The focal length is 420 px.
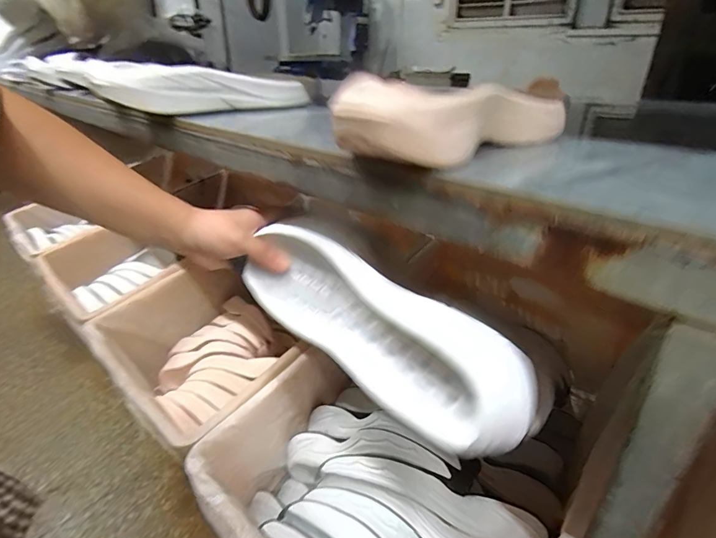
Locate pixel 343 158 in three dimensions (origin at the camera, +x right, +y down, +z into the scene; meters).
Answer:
(-0.010, -0.080, 0.302)

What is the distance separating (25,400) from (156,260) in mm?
678

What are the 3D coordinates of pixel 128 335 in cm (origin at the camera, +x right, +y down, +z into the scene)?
(-52.2, 15.0, 95.2)

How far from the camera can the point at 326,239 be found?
0.36 metres

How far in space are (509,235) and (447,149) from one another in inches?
2.59

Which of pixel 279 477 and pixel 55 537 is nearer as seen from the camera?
pixel 279 477

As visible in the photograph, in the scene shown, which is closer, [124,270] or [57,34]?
[124,270]

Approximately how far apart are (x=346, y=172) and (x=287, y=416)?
0.53m

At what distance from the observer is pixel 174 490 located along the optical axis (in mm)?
1081

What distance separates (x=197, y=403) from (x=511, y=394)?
2.300 feet

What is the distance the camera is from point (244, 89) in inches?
19.83

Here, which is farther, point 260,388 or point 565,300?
point 565,300

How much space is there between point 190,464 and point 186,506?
0.59 m

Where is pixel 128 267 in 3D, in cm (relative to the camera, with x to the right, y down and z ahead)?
(-63.9, -0.5, 116.5)

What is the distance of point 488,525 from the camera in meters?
0.53

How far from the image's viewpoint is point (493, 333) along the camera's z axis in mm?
283

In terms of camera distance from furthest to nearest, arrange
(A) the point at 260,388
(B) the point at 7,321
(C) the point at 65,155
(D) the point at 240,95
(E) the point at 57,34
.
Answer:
(B) the point at 7,321 > (E) the point at 57,34 > (A) the point at 260,388 > (D) the point at 240,95 > (C) the point at 65,155

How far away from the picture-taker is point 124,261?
1185mm

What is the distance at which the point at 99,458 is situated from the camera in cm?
116.9

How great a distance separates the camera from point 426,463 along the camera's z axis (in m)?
0.54

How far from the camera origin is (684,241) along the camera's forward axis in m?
0.17

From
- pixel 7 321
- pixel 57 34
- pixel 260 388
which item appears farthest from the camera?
pixel 7 321

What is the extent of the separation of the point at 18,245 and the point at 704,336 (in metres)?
1.61
